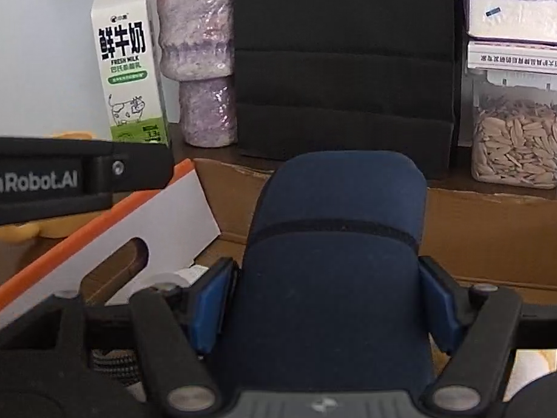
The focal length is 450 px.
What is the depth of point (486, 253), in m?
0.292
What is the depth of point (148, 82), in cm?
52.8
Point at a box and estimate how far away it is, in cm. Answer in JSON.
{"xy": [507, 237], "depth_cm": 28.2}
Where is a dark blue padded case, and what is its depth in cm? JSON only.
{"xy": [337, 207], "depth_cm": 13.3}
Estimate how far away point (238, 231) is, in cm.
36.2
